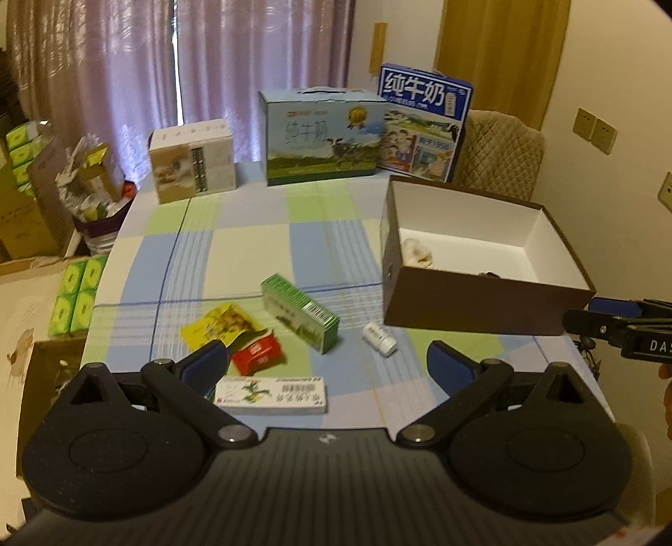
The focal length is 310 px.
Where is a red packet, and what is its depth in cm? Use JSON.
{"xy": [256, 355], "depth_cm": 36.4}
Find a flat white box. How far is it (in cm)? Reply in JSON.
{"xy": [271, 395], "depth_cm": 32.7}
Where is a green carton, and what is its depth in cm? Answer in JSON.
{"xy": [300, 311], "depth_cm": 38.5}
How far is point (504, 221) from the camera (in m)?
0.570
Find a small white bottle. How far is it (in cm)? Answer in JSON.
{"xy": [379, 338], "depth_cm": 40.0}
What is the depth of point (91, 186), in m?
0.874
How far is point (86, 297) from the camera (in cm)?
62.1
